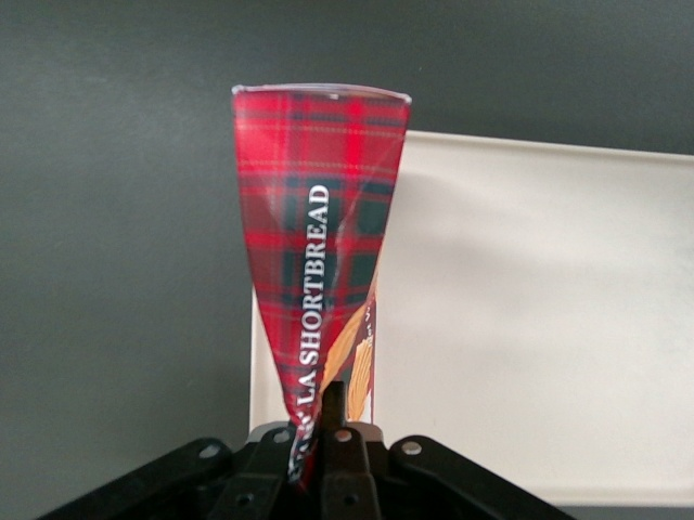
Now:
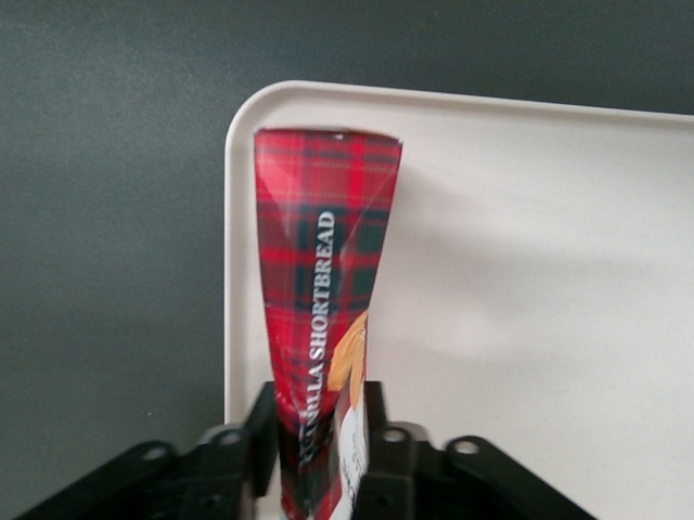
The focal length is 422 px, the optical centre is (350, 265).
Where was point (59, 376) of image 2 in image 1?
[119, 348]
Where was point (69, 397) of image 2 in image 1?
[127, 365]
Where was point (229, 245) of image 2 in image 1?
hidden
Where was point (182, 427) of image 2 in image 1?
[215, 391]
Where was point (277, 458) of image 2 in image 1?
on the gripper
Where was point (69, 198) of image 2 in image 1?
[133, 208]
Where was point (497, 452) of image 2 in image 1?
on the gripper
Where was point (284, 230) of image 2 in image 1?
moved
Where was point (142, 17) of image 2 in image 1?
[193, 71]
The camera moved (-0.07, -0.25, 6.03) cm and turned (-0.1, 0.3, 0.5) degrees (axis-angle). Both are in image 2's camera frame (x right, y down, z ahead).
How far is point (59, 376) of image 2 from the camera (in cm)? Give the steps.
In image 1: (119, 348)
Lens distortion: small
With the camera's turn undone = (119, 348) rotated by (0.1, -0.3, -0.5) degrees = (117, 350)
Parallax in x = 117 - 59 = 58 px
Pixels from centre = 117 - 350 = -233 px
Depth = (focal length · move right - pixels from centre · move ahead) / parallax = (422 · (-0.07) - (-233) · 6.03) / 58 = (-29.54 - (-1404.99)) / 58 = 1375.45 / 58 = 23.7 cm
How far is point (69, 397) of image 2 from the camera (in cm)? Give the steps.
In image 1: (127, 365)
Lens distortion: small
With the camera's turn undone = (127, 365) rotated by (0.1, -0.3, -0.5) degrees = (125, 366)
Parallax in x = 125 - 69 = 56 px
Pixels from centre = 125 - 350 = -225 px
Depth = (focal length · move right - pixels from centre · move ahead) / parallax = (422 · (-0.07) - (-225) · 6.03) / 56 = (-29.54 - (-1356.75)) / 56 = 1327.21 / 56 = 23.7 cm
